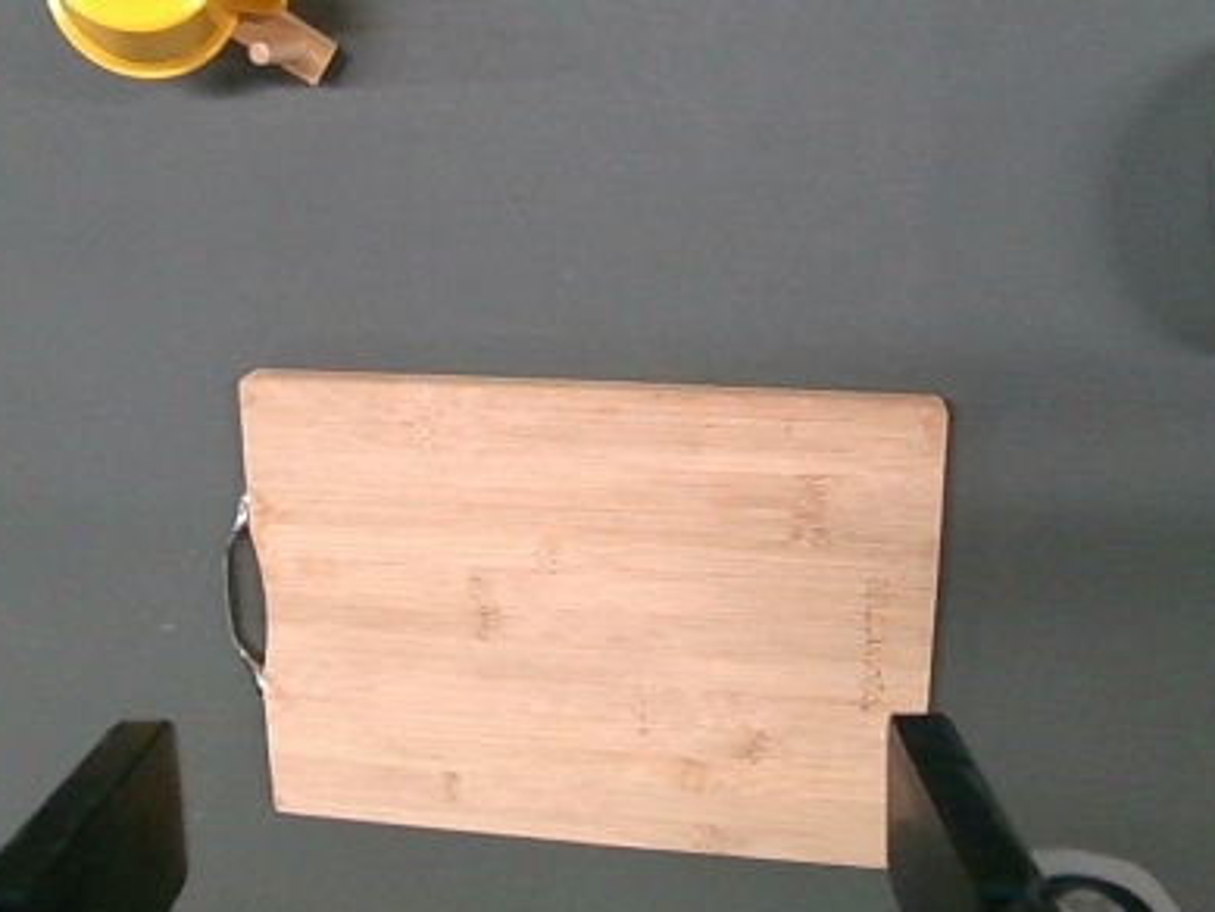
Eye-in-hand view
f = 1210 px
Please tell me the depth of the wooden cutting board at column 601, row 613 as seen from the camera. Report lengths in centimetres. Somewhere near 57.9 centimetres.
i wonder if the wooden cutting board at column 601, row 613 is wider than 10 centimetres Yes
